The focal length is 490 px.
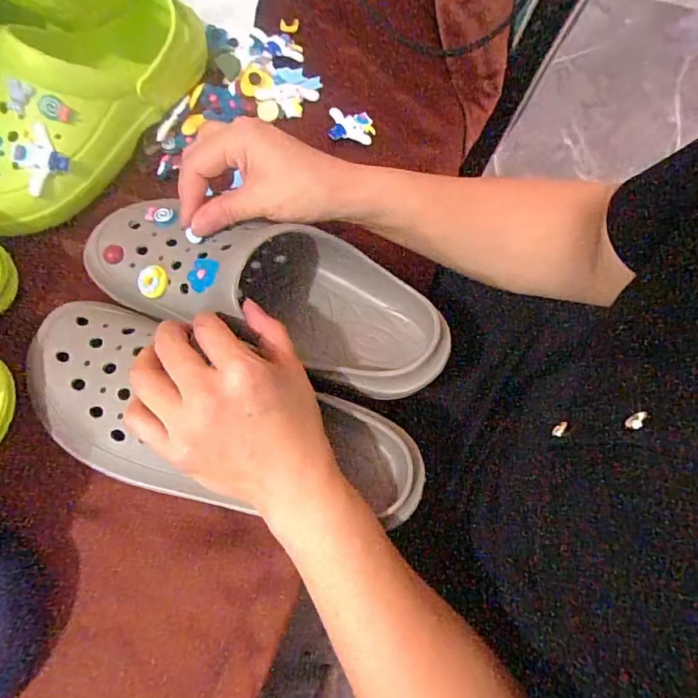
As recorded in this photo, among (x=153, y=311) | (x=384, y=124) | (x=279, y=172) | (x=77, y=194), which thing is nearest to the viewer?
(x=279, y=172)

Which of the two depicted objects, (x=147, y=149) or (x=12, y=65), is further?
(x=147, y=149)

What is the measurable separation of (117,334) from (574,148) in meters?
1.241

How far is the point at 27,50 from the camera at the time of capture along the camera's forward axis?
1.253 feet

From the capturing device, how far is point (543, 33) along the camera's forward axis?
1.520 ft

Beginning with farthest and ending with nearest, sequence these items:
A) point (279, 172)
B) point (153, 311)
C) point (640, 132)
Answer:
point (640, 132)
point (153, 311)
point (279, 172)

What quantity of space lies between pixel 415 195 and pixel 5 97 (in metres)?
0.344

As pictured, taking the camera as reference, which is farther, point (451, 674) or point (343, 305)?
point (343, 305)

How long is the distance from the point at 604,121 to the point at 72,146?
4.231ft

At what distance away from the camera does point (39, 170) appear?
1.324 ft

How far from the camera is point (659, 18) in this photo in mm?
1298

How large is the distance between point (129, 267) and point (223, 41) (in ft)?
0.952

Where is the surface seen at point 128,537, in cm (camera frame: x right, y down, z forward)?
(-16.3, 13.9, 36.1)

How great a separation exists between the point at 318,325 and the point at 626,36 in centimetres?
147.0

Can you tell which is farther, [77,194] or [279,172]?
[77,194]

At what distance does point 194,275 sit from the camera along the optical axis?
0.343m

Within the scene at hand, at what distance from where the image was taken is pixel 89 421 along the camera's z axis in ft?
1.098

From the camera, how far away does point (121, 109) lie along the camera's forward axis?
1.424 ft

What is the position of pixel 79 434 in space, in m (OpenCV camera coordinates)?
(-0.186, 0.059, 0.339)

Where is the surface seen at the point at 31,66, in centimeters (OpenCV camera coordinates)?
(-25.2, -22.4, 38.8)

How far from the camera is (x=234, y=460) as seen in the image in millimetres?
278

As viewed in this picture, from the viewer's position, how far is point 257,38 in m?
0.500

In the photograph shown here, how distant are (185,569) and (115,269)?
23.2 centimetres
